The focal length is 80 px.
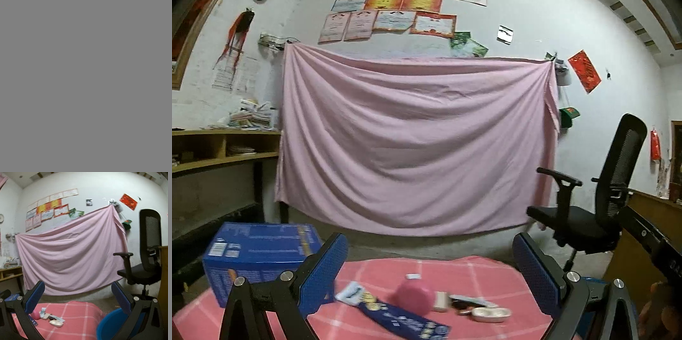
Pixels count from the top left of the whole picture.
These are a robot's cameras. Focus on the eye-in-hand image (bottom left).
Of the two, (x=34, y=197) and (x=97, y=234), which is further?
(x=34, y=197)

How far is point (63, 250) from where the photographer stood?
1065 millimetres

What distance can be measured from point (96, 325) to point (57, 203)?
1.585 m

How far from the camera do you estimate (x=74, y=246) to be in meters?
1.058

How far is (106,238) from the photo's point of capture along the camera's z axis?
1048 mm

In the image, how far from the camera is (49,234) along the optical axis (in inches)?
42.27

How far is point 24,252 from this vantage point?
1.069 metres

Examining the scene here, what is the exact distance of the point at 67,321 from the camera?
216 mm

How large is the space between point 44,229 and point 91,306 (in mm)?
1256

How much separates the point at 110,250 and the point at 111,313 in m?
0.884

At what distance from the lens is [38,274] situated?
104.3 centimetres

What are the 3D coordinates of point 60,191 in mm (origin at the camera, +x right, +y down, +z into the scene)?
(-419, -1291, 1119)

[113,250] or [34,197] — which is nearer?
[113,250]

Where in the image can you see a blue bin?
(111, 324)

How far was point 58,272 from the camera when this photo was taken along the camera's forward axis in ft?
3.503

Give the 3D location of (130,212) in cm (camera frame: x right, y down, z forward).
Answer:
(81.0, -73.3, 103.4)

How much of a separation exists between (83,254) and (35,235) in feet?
2.795
